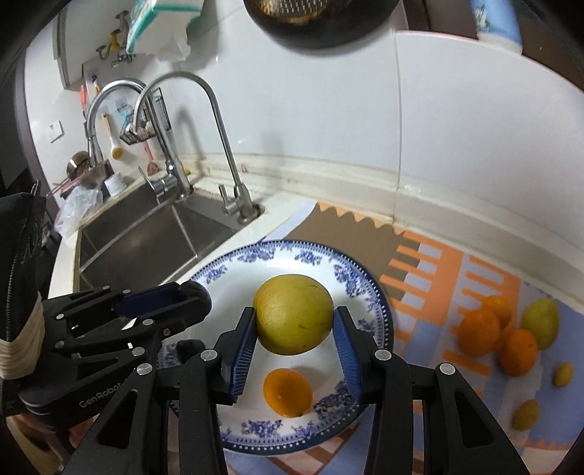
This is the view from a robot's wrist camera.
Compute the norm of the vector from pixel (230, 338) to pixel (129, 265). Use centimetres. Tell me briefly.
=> Between pixel (230, 338) and pixel (129, 265), the distance is 56.3 centimetres.
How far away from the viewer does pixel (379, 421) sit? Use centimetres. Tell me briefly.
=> In camera coordinates, pixel (379, 421) has a depth of 4.7 centimetres.
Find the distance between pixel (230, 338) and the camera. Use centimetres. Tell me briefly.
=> Looking through the camera, pixel (230, 338) is about 9.1 centimetres away.
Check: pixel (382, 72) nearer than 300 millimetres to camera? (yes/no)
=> Yes
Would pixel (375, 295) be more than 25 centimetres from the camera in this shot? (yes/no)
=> No
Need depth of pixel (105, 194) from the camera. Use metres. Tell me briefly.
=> Relative to the camera, pixel (105, 194) sits at a depth of 0.696 metres.
